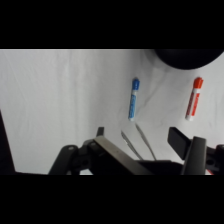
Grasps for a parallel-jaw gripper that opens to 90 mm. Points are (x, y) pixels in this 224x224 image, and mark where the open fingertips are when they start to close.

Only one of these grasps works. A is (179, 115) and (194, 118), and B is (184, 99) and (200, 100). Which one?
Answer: B

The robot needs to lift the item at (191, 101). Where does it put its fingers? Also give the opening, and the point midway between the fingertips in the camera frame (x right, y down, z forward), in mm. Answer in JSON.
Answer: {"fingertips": [[185, 99], [199, 100]], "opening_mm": 40, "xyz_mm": [229, -39, 346]}

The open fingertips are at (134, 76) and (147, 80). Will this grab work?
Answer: No

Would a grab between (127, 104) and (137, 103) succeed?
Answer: Yes

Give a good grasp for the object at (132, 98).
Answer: [[126, 100], [139, 101]]

